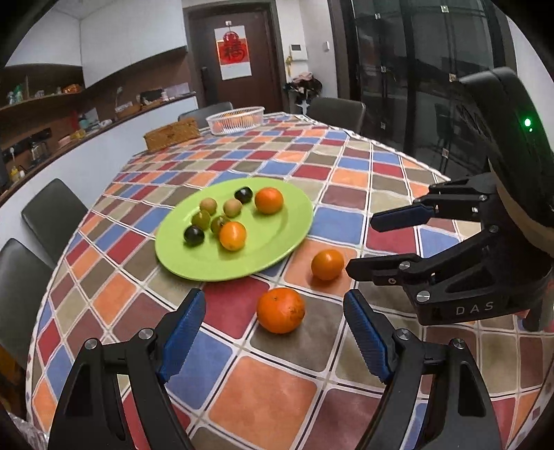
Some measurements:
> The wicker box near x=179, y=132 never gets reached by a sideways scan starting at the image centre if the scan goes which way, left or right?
right
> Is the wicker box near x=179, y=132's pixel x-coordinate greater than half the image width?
no
